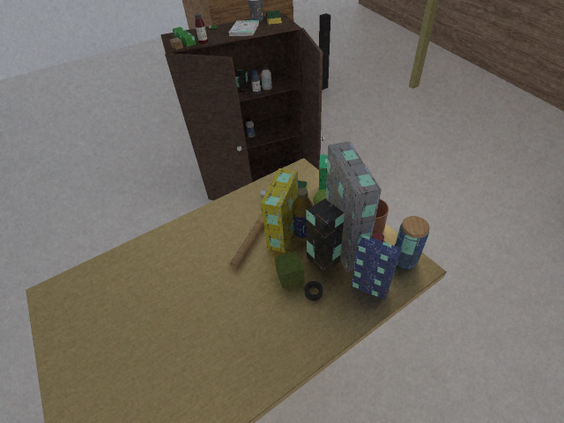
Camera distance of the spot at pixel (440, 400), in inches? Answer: 53.3
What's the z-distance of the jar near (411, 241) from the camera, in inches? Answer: 33.8
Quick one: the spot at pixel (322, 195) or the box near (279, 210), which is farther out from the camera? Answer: spot at pixel (322, 195)
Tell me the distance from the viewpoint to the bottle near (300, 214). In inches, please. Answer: 37.6
